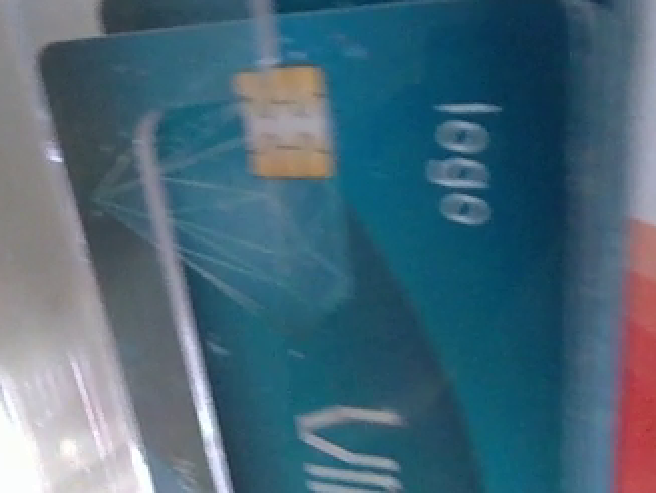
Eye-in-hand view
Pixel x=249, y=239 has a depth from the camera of 8.5 centimeters.
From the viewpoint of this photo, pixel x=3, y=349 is 10.7 centimeters away.
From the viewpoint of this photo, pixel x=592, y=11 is 6.8 centimeters away.
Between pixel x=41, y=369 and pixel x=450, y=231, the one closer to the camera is pixel x=450, y=231.
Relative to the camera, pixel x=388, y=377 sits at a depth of 8.7 centimeters.
